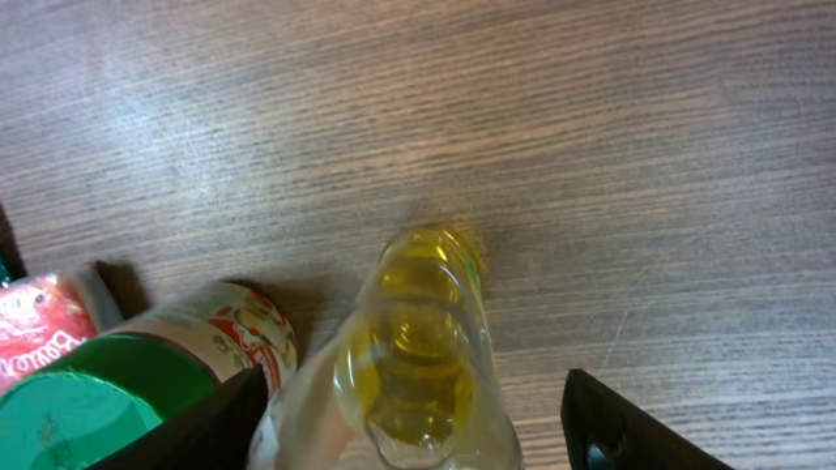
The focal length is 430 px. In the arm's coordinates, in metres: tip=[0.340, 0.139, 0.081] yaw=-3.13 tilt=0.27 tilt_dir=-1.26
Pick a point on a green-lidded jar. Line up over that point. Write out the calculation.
Green-lidded jar: pixel (97, 398)
Where the gripper would land: (432, 277)
Gap right in the image ≈ -0.088 m
Gap up in the image ≈ -0.015 m
Image right, in the arm's axes = (cos(yaw), sin(yaw)) = (cos(-3.13), sin(-3.13)) = (-1.000, -0.012)
Image up, in the arm's axes = (-sin(yaw), cos(yaw)) = (0.012, -1.000)
Move = gap right × image right + gap up × image up = -0.088 × (-1.000, -0.012) + (-0.015) × (0.012, -1.000) = (0.088, 0.016) m
Goal = tip + move = (0.340, 0.139) + (0.088, 0.016) = (0.428, 0.155) m
Length of the move = √(0.088² + 0.016²) = 0.089 m
Lined up before moving (within 0.02 m)? 0.089 ≥ 0.02, so no
